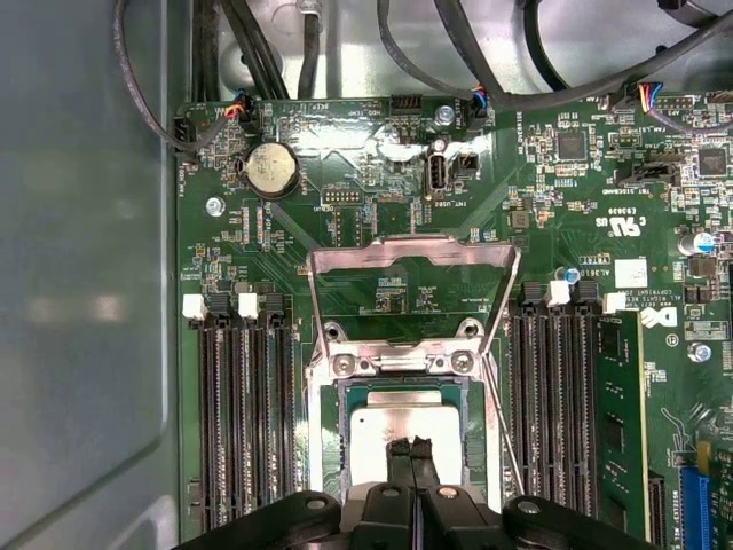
Operator: Tell me the distance from the camera to the spot at pixel (x=632, y=319). (in metres) Answer in JSON.
Robot: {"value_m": 0.153}
Operator: Can you tell how far the spot at pixel (x=178, y=111) is from the camera? (in metres) Answer in JSON.
Robot: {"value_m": 0.185}
Operator: What's the camera depth reading for the spot at pixel (x=286, y=243)? (in metres) Answer in JSON.
Robot: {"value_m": 0.184}
Operator: distance from camera to the coin battery at (x=273, y=171)? (in metres) Answer in JSON.
Robot: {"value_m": 0.179}
